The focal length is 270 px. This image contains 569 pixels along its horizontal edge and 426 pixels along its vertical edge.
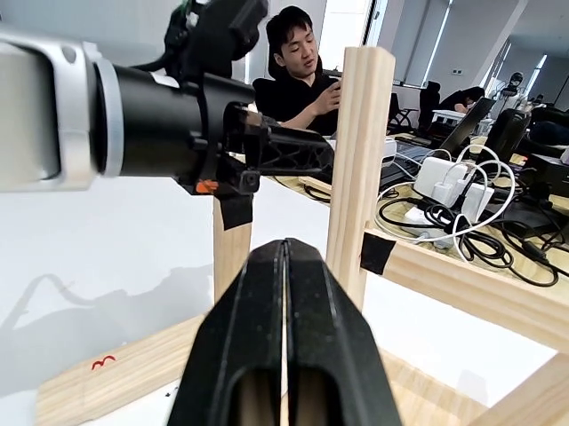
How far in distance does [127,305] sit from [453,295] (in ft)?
0.872

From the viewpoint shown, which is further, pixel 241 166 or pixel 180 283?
pixel 180 283

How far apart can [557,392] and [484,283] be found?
0.197ft

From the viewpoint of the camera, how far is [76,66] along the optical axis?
0.329 feet

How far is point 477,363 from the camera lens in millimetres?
241

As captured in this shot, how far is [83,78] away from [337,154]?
115 millimetres

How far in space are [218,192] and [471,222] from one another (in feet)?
1.478

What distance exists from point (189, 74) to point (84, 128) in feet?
0.196

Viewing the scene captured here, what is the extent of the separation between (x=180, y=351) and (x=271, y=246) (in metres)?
0.180

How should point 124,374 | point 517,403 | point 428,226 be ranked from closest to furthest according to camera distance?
1. point 517,403
2. point 124,374
3. point 428,226

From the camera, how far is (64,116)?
10.2 cm

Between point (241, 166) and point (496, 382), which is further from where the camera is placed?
point (496, 382)

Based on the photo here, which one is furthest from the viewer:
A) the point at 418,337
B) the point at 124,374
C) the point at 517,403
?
the point at 418,337

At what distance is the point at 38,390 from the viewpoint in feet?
0.591

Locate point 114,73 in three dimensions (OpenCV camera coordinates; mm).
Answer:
(-72, -66, 114)

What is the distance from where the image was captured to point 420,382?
0.215 m

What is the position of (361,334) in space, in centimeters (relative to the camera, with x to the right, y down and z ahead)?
(1.7, 2.4, 6.0)

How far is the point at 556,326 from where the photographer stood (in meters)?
0.117

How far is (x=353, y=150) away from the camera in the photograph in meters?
0.141

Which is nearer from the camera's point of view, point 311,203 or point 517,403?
point 517,403

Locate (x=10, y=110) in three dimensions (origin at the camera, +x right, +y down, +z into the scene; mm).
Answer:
(-94, -40, 91)

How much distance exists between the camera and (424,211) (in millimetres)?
478

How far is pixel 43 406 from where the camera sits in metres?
0.172
